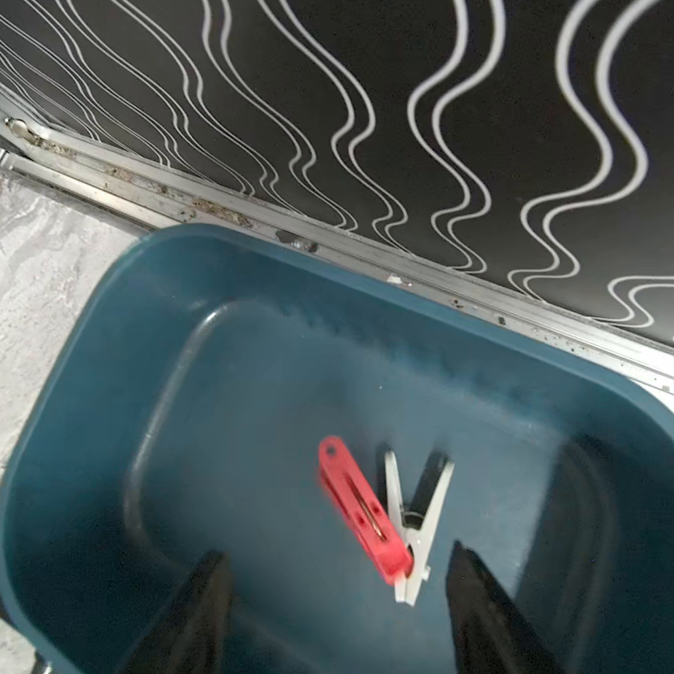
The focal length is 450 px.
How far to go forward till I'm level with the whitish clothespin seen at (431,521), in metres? 0.077 metres
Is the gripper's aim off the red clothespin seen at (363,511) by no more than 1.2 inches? no
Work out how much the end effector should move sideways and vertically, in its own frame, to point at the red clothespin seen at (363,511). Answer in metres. 0.007 metres right, 0.067 metres down
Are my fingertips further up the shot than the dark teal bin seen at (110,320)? no
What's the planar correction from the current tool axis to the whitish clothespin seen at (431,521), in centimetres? 3.7 centimetres right, 7.2 centimetres down
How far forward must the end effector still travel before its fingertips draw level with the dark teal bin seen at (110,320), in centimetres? 12.3 centimetres
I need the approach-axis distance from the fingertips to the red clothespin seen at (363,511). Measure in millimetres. 78 millimetres
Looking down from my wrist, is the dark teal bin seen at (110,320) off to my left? yes
